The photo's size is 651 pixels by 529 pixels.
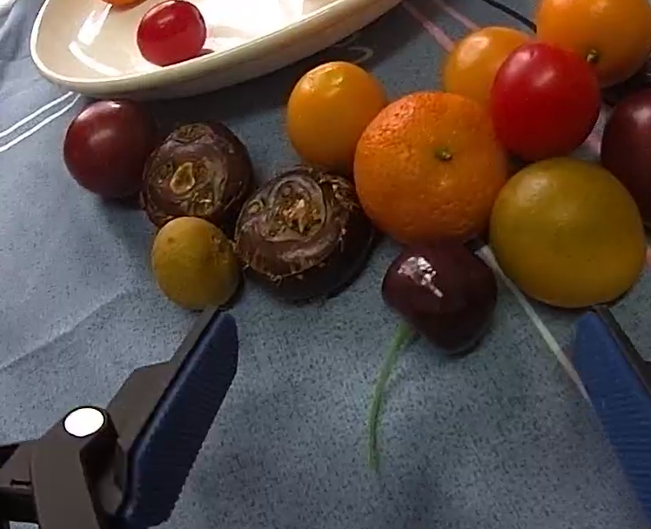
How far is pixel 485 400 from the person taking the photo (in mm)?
128

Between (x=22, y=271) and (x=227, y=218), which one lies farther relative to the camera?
(x=22, y=271)

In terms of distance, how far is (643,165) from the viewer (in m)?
0.118

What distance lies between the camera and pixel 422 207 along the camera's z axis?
0.133m

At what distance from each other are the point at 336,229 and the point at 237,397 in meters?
0.055

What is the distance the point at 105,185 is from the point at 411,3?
5.94 inches

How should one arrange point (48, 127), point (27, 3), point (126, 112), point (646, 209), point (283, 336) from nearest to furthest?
point (646, 209) → point (283, 336) → point (126, 112) → point (48, 127) → point (27, 3)

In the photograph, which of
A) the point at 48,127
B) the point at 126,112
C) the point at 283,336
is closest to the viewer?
the point at 283,336

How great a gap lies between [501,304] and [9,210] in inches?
8.41

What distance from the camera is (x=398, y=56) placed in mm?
199

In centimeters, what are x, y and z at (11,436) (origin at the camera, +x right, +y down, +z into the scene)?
(-11.0, 6.3, 15.7)

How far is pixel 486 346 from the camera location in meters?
0.134

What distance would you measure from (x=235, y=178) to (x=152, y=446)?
0.106 m

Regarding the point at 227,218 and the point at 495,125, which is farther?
the point at 227,218

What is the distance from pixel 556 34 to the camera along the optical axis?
12.6cm

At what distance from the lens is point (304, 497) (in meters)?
0.128

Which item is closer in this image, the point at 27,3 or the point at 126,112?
the point at 126,112

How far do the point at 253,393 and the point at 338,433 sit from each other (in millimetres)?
27

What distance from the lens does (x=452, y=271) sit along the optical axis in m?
0.126

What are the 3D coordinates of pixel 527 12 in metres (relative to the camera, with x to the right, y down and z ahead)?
(0.083, -0.104, 0.194)

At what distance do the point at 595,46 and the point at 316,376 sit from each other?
118 millimetres

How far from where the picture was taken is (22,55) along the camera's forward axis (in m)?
0.301

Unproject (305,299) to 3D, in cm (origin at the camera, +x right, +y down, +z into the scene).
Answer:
(-0.6, 1.0, 15.7)
